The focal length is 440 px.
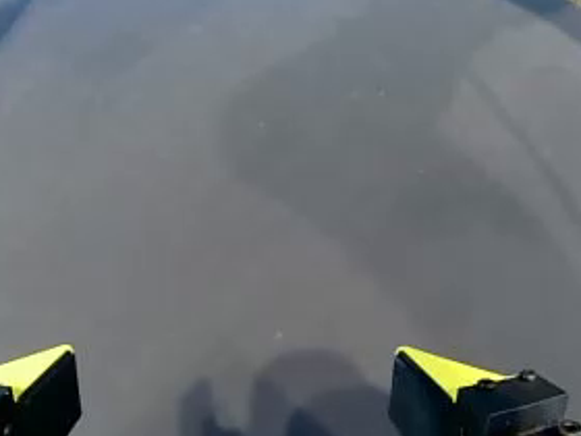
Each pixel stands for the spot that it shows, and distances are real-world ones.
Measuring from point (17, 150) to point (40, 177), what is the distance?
0.174 ft

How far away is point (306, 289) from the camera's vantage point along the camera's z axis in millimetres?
282

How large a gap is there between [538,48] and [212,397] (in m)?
0.408

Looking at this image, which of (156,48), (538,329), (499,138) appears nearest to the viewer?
(538,329)

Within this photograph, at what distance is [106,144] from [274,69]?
0.160m

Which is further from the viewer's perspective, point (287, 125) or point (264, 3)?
point (264, 3)

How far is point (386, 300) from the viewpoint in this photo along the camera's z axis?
10.78 inches

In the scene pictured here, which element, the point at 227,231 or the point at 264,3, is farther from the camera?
the point at 264,3

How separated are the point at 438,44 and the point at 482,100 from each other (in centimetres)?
7.1

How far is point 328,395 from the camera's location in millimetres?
251

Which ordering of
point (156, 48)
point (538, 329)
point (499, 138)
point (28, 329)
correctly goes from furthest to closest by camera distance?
1. point (156, 48)
2. point (499, 138)
3. point (28, 329)
4. point (538, 329)

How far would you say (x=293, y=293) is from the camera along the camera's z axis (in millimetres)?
281

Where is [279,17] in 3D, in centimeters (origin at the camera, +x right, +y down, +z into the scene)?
(-0.8, -19.4, 39.7)

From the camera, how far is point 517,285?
0.267m

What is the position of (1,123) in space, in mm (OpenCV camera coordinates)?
(-301, -96, 380)

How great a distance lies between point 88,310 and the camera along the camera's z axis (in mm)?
286

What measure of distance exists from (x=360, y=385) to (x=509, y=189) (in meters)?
0.175

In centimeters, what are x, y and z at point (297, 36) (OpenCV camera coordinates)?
(0.9, -16.7, 38.2)

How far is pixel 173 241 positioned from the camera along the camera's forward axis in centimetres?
30.4

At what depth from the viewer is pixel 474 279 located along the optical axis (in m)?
0.273

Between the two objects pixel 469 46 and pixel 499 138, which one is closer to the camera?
pixel 499 138

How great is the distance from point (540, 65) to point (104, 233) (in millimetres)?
407

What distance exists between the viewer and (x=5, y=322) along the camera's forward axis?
0.285 metres
